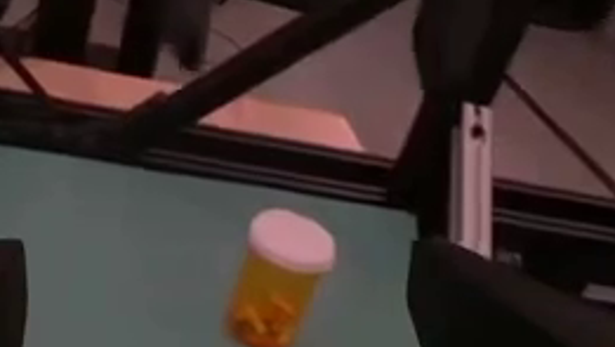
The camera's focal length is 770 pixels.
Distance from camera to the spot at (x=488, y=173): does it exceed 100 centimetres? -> no
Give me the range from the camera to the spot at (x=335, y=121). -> approx. 71.4 centimetres
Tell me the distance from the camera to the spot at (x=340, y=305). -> approx. 47.8 centimetres
